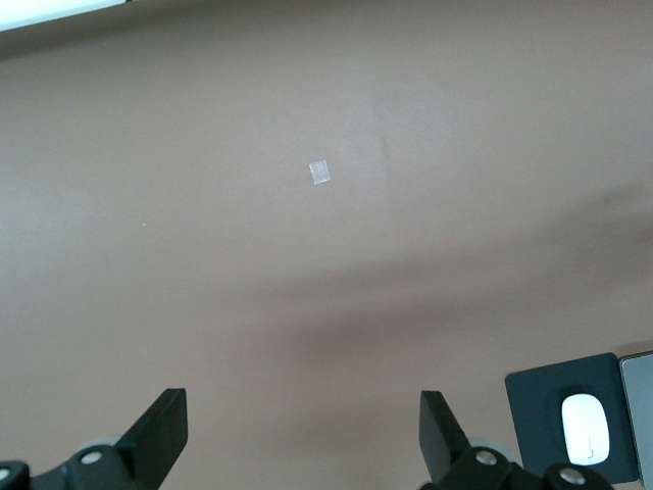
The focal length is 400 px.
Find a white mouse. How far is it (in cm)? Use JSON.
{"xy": [586, 428], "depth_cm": 58.1}
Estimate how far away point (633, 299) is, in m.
0.56
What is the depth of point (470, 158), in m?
0.55
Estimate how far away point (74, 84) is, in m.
0.58
